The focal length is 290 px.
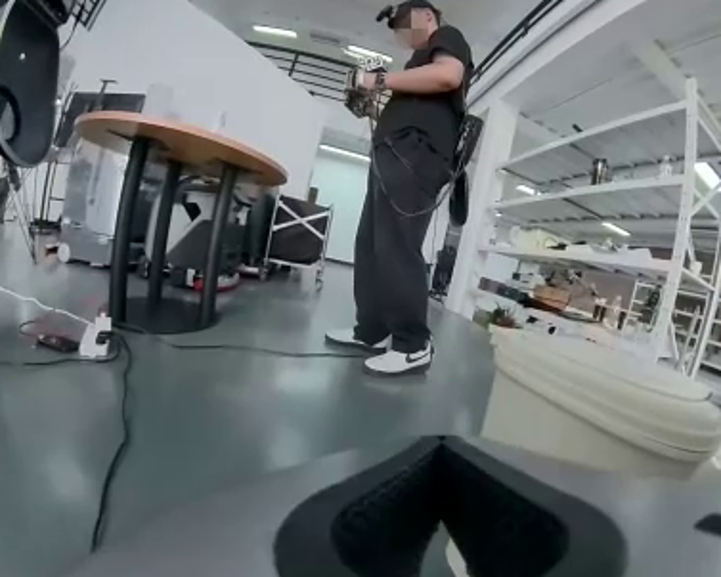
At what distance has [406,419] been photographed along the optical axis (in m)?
0.830

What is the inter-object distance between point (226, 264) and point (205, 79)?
8.928 feet

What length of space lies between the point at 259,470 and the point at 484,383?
0.982 metres

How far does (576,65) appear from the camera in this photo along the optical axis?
1.570m

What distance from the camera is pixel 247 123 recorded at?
317.4 centimetres

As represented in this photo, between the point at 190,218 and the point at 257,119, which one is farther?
the point at 257,119

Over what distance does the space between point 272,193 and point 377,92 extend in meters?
1.828

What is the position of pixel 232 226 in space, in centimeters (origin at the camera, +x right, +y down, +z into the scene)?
(-91.2, -43.1, 202.8)

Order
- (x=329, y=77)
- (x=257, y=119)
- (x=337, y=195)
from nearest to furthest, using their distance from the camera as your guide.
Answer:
(x=257, y=119) → (x=329, y=77) → (x=337, y=195)

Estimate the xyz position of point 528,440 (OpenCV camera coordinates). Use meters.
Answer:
(0.180, 0.174, 0.261)

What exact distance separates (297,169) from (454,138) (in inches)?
105.04

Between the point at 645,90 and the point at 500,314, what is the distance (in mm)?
2704

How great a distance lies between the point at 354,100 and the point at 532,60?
2.176 meters

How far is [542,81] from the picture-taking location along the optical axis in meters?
1.944

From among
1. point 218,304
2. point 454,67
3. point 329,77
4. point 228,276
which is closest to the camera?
point 454,67

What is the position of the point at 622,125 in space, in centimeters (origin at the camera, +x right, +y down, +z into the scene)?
(144.5, -99.1, 108.9)

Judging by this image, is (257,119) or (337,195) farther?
(337,195)

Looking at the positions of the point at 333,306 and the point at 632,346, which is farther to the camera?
the point at 333,306

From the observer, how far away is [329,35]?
5.897m

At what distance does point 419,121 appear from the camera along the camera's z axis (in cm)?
101.3

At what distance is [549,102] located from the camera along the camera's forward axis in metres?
2.440

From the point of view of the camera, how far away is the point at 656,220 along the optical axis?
128.1 centimetres

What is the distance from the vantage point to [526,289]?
217.6 centimetres
